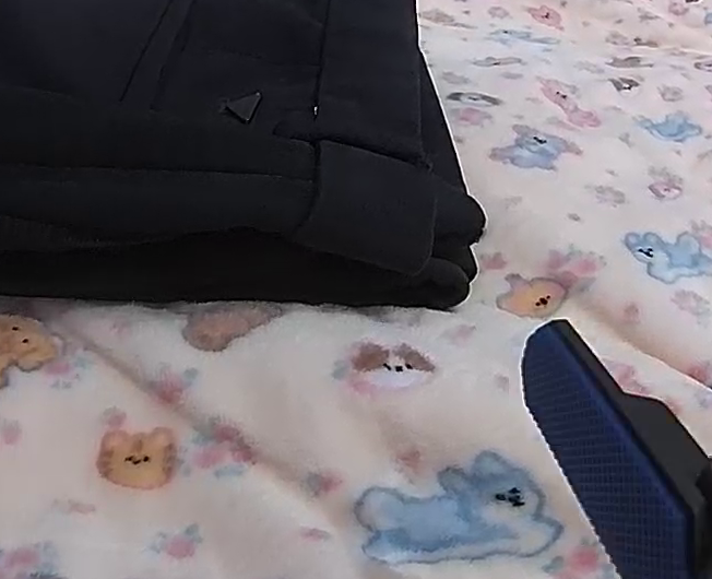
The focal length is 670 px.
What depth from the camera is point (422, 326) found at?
208 millimetres

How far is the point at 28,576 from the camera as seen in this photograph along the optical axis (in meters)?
0.125

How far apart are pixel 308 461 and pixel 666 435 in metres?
0.103

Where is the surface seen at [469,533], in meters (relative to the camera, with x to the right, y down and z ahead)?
(0.029, 0.061, 0.158)

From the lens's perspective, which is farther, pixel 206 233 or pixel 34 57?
pixel 34 57

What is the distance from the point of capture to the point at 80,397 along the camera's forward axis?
0.576ft

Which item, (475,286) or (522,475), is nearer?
(522,475)

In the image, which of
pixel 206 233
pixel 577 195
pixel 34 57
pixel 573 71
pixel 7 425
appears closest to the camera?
pixel 7 425

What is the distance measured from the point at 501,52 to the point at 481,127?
4.75 inches

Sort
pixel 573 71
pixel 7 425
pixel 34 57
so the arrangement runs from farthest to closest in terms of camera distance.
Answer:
pixel 573 71
pixel 34 57
pixel 7 425

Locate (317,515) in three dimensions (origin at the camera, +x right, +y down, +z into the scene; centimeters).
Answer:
(-0.8, 5.5, 15.7)

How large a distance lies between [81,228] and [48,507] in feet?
0.259

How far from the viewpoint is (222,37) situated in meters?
0.272

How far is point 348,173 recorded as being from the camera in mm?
207

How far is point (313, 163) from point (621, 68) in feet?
0.970

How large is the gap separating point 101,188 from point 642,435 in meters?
0.157

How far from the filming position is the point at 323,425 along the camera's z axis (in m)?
0.173

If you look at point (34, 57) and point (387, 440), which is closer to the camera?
point (387, 440)

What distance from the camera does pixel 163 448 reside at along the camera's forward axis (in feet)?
0.552

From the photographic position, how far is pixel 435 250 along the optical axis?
0.227 m

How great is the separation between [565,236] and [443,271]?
64 mm

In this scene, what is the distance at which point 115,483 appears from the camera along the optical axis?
0.157 m

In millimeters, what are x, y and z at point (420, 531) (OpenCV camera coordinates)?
(17, 60, 158)
